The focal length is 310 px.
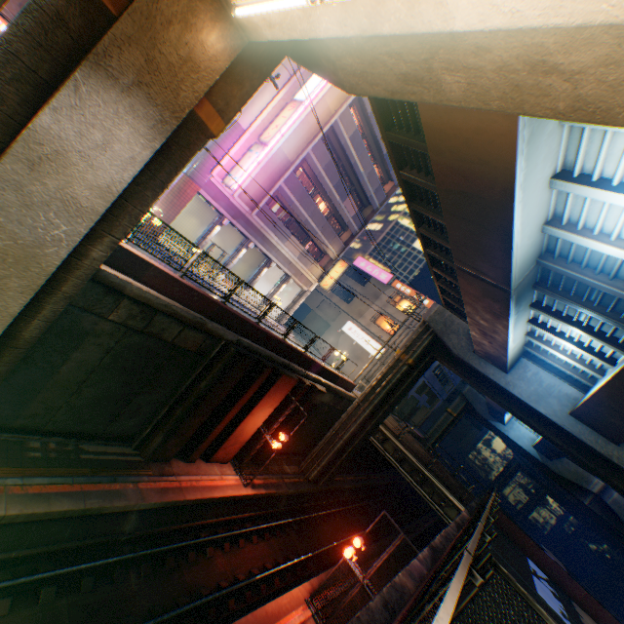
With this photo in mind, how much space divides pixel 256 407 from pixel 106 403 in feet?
21.8

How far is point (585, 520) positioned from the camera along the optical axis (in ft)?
199

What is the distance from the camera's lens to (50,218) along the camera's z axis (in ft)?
18.6

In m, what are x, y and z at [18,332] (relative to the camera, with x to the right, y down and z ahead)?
(-6.23, 0.44, 6.61)

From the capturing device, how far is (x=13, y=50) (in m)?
4.71

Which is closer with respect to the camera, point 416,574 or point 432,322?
point 416,574

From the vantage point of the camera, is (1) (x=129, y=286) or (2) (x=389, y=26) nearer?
(2) (x=389, y=26)

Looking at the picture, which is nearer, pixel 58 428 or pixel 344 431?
pixel 58 428

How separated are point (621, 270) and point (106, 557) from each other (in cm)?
1771

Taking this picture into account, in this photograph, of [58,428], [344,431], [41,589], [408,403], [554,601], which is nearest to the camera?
[41,589]

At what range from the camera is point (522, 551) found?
65.9 feet

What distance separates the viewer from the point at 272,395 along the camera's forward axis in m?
16.2

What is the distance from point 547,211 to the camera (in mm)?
8258

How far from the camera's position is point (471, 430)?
240 ft

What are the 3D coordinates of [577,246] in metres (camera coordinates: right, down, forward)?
(7.49, -1.86, 8.80)

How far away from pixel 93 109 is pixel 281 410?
1510cm

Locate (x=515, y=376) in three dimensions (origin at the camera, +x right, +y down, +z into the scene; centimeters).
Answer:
(1172, 374, 1798)

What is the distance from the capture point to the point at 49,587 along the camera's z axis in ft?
27.8

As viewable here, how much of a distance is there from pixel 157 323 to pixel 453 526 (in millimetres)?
14127

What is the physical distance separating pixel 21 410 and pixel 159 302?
5.30 m

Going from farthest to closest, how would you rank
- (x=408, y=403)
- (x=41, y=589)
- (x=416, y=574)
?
(x=408, y=403)
(x=41, y=589)
(x=416, y=574)

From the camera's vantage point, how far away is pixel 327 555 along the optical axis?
1855 cm

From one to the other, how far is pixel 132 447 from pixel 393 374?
1585 cm
